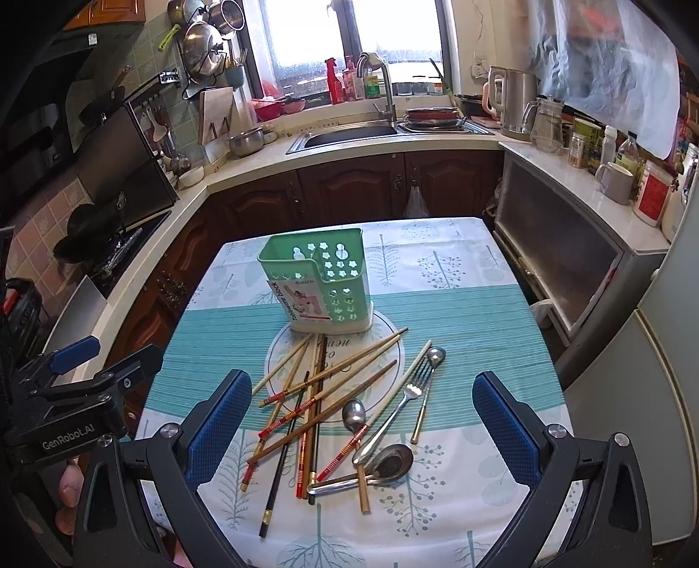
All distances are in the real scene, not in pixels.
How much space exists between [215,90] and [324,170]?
651 mm

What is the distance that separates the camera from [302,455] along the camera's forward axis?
305 millimetres

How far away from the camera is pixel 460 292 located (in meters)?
0.460

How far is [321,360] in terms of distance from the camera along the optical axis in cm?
40.4

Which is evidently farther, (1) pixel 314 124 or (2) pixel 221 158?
(1) pixel 314 124

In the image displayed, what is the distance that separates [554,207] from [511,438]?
0.806 meters

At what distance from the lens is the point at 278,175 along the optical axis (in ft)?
2.841

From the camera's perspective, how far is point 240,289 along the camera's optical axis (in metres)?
0.549

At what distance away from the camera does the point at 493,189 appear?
92.4cm

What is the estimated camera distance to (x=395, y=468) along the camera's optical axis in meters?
0.269

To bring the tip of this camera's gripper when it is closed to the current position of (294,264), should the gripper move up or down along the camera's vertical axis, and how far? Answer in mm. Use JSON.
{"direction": "up", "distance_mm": 81}

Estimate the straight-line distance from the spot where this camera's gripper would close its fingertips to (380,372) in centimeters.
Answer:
25.8

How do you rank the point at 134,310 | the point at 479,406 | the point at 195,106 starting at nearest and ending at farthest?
1. the point at 479,406
2. the point at 134,310
3. the point at 195,106

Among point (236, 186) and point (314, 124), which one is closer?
point (236, 186)

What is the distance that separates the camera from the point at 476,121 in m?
0.970

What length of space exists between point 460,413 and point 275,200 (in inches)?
36.66

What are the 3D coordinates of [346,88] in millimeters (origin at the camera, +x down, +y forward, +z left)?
(-1109, 1098, 68)

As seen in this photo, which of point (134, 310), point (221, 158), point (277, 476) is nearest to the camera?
point (277, 476)

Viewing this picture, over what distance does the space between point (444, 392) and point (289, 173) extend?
862 mm

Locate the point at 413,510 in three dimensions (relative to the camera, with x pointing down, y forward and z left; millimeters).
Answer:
(255, 241, -65)

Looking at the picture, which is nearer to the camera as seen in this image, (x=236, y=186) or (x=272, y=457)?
(x=272, y=457)

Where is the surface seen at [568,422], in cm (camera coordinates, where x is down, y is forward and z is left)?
(18.0, 26.7, -30.3)

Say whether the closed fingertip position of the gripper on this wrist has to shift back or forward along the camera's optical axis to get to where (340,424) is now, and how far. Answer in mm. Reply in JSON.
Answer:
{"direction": "forward", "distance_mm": 203}

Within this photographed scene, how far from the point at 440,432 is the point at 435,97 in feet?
4.981

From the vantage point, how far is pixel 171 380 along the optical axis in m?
0.405

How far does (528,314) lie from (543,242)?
469 millimetres

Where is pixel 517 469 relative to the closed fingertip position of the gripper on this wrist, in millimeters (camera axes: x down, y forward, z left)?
(23, -63, -54)
